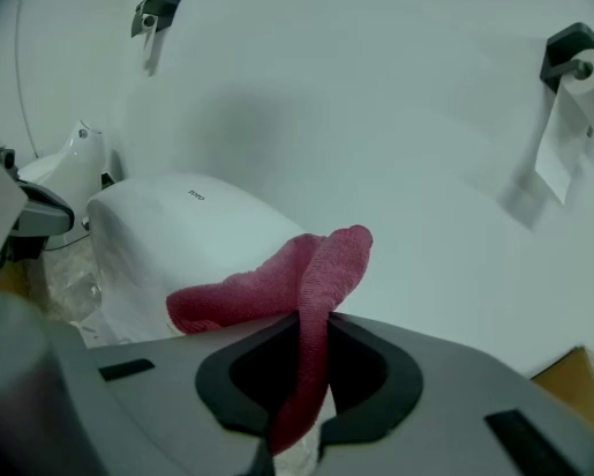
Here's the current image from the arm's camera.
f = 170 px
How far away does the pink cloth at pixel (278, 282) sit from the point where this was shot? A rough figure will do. 11 centimeters
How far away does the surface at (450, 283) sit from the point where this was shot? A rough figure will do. 27 centimeters
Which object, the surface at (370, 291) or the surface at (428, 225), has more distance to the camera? the surface at (370, 291)
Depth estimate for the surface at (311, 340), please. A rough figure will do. 9 centimeters
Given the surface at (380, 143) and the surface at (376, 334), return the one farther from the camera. the surface at (380, 143)
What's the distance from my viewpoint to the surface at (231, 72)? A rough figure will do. 28 centimeters
